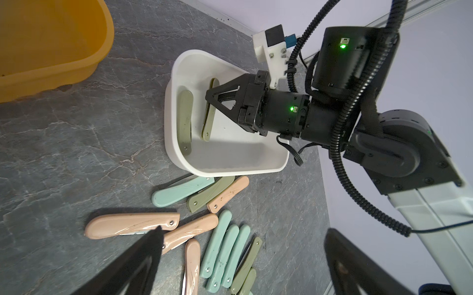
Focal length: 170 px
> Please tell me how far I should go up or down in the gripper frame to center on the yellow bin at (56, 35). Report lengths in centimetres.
up by 10.7 centimetres
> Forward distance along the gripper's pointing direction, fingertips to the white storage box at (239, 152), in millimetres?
~237 millimetres
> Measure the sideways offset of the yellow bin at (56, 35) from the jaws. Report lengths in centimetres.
left by 19.9 centimetres
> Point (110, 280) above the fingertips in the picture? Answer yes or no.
no
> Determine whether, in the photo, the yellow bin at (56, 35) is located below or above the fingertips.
above
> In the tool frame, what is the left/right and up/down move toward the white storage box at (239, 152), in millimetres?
right by 2 millimetres / down by 78 millimetres
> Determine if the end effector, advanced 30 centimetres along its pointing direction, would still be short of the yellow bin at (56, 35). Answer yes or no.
no
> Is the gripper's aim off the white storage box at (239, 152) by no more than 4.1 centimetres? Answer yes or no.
no
